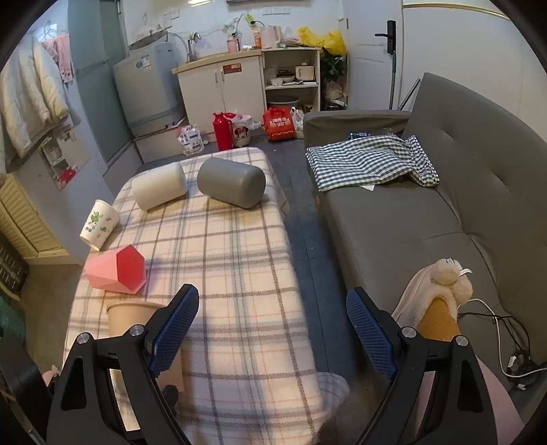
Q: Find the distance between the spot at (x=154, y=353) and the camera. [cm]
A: 6.0 centimetres
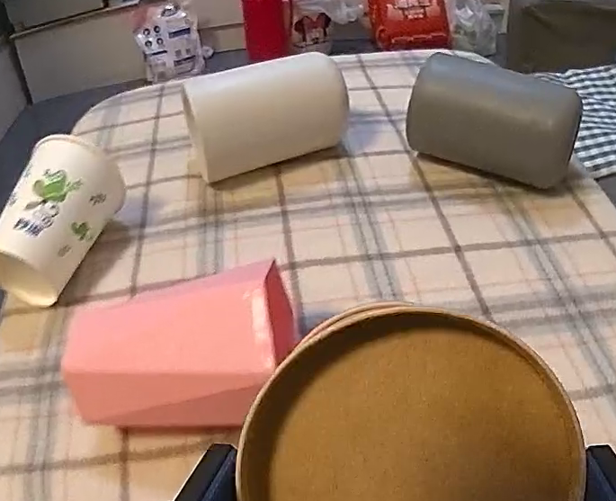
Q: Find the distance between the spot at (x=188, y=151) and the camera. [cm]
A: 41.5 centimetres
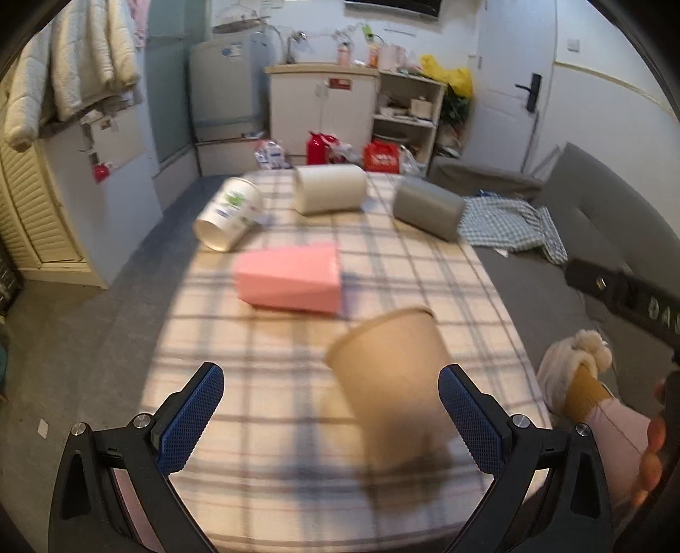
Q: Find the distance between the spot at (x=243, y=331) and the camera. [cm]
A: 24.2 centimetres
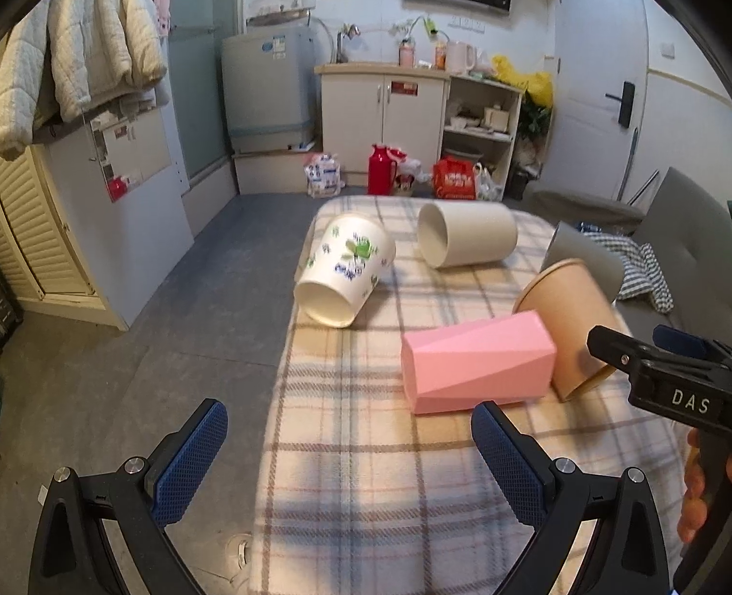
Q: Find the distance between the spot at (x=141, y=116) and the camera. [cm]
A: 75.6 centimetres
